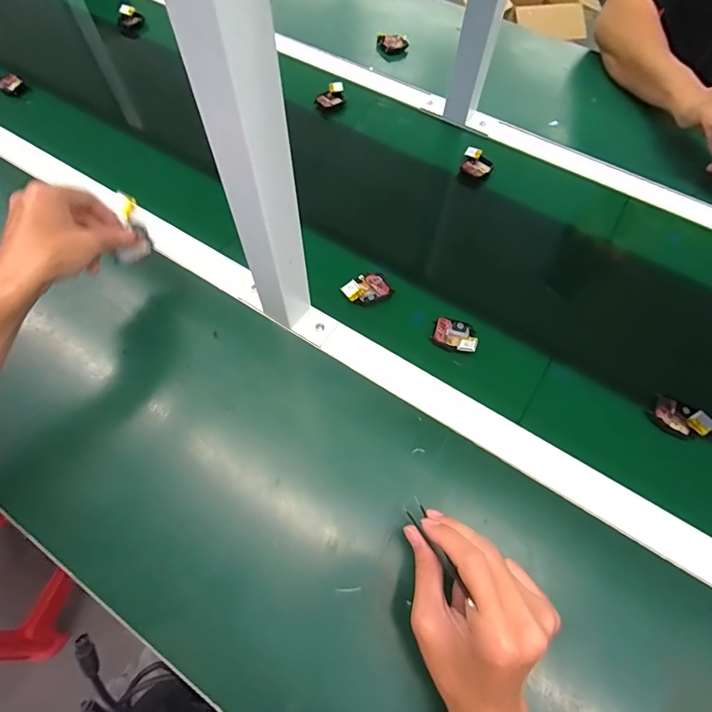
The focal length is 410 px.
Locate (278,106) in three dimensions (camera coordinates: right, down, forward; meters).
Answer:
(-0.050, -0.163, 0.271)

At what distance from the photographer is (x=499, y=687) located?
25.1 cm

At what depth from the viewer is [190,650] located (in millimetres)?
340

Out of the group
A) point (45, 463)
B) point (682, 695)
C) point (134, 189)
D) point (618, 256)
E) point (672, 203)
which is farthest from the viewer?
point (618, 256)

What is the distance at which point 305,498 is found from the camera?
1.272 feet

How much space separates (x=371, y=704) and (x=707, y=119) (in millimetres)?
775

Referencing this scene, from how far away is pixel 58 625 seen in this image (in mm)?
874

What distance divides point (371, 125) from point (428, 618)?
681 mm

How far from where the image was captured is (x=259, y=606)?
0.35 meters

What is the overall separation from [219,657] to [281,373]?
0.25 metres

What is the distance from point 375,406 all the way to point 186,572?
8.84 inches

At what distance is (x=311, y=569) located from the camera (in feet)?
1.20

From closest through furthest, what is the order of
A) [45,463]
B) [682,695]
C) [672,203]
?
[682,695] < [45,463] < [672,203]

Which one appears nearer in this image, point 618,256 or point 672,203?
point 672,203

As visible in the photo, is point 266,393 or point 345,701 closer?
point 345,701

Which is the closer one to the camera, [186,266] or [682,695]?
[682,695]

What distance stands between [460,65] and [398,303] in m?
0.36

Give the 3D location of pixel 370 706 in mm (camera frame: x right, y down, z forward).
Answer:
(12, 274, 325)

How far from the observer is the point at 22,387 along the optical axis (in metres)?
0.43

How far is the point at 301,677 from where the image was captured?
331 millimetres

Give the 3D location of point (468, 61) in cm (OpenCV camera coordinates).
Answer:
(15.4, -40.3, 56.8)

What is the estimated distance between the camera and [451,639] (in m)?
0.28

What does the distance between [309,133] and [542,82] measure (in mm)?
471
